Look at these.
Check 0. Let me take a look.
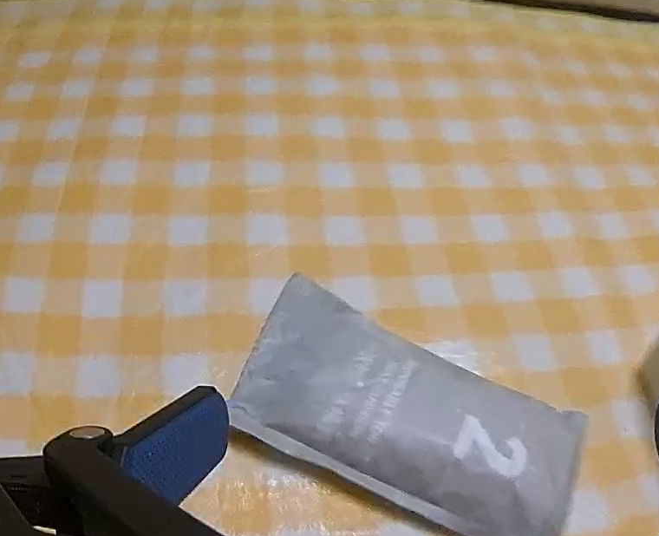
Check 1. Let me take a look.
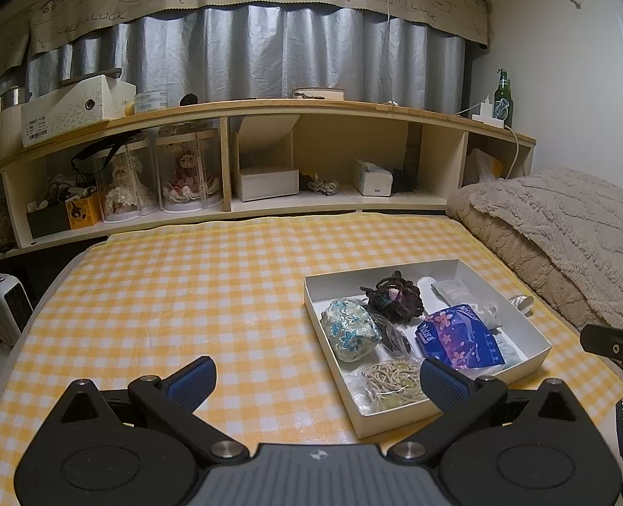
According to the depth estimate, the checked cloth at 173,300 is 49 cm from the camera.
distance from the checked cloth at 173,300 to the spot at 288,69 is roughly 85 cm
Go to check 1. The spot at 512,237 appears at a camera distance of 64 cm.
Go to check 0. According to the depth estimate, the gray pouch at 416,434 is 24 cm from the camera.
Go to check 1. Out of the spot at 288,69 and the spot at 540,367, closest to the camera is the spot at 540,367.
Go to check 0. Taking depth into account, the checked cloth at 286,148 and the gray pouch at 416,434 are 19 cm apart.
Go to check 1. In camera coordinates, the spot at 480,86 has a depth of 110 cm.
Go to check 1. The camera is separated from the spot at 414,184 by 107 cm.
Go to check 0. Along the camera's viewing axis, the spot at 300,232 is 32 cm out.
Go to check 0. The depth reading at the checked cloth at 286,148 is 36 cm.
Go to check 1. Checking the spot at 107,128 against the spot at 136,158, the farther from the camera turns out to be the spot at 136,158.
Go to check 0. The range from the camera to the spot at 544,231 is 34 cm.
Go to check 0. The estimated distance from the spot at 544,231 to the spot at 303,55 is 20 cm.
